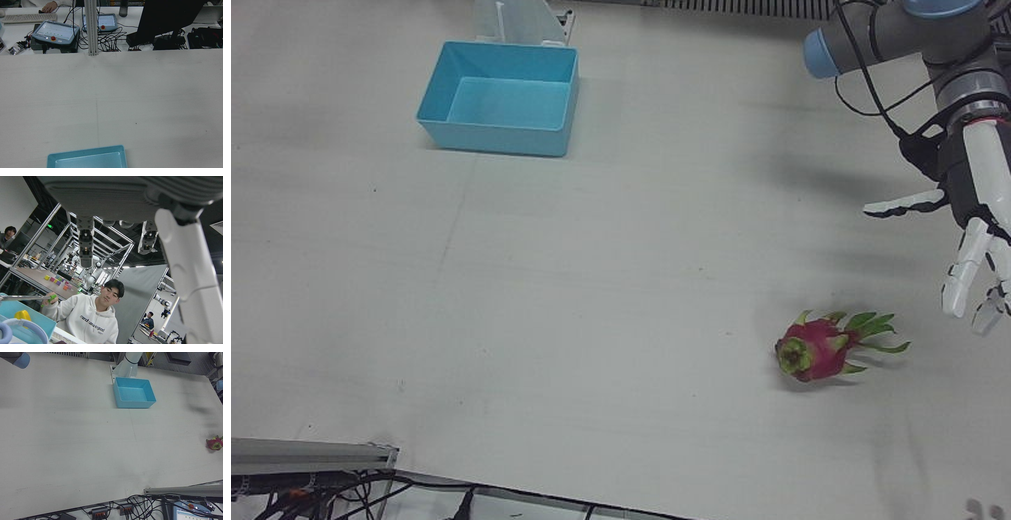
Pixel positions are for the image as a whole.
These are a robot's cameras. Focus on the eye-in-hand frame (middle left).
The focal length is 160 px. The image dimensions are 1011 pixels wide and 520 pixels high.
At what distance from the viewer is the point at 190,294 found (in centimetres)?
6.9

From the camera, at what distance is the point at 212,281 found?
68 millimetres

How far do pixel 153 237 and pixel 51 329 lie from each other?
822 millimetres

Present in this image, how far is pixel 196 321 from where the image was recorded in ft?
0.218

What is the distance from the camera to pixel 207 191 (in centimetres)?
6.4

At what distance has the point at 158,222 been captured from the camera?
8.1 centimetres

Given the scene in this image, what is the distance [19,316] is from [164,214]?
0.887 m

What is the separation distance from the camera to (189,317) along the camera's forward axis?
69 mm

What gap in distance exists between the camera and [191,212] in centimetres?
7.0

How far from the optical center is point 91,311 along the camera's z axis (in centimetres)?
139.9

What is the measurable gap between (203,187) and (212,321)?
0.176ft

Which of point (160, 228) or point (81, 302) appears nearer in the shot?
point (160, 228)

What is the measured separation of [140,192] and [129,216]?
0.86 inches

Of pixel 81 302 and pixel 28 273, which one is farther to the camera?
pixel 28 273

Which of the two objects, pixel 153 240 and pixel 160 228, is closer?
pixel 160 228

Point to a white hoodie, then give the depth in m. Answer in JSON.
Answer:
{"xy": [91, 316], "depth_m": 1.373}

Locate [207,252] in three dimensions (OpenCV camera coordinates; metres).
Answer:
(0.043, -0.003, 0.072)

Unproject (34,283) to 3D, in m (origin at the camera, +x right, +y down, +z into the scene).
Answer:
(-0.968, 0.303, 2.015)
